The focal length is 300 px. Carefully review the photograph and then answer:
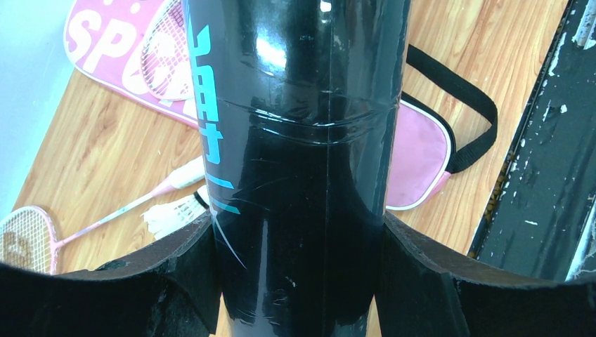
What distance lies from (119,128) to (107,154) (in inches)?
1.82

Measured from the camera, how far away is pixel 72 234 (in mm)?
482

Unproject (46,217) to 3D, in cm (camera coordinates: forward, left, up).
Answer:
(49.1, 42.0, -7.6)

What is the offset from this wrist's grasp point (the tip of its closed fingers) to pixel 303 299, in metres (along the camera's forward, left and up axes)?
(-0.051, -0.002, -0.024)

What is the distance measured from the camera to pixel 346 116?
81 millimetres

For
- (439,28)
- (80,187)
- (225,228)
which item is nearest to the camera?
(225,228)

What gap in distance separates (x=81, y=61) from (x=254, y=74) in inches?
23.21

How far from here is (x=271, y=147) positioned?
0.08m

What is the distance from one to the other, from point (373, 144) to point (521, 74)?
280 millimetres

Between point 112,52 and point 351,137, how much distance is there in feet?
1.83

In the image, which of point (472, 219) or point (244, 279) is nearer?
point (244, 279)

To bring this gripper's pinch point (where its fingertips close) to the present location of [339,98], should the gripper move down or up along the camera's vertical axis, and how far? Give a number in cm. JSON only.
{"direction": "up", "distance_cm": 3.6}

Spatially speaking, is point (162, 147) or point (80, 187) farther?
point (80, 187)

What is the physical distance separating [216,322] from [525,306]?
3.97 inches

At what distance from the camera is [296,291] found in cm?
9.8

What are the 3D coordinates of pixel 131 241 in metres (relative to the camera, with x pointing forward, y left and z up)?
(0.431, 0.247, -0.101)

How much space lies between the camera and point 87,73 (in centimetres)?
49.9

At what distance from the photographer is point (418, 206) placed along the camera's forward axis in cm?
28.6

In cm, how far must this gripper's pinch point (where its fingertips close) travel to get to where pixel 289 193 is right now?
6.3

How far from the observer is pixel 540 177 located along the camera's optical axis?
262 mm

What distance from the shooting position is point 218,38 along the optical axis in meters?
0.08

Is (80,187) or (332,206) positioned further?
(80,187)

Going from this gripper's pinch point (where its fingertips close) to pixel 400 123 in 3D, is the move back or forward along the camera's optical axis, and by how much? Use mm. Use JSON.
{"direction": "forward", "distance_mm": 151}

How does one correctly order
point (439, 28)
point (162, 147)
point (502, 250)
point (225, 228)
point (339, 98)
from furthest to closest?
point (162, 147) > point (439, 28) > point (502, 250) > point (225, 228) > point (339, 98)

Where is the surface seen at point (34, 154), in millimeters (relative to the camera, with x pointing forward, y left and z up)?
(568, 509, 33)

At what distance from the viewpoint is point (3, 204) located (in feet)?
1.84

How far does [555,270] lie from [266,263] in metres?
0.27
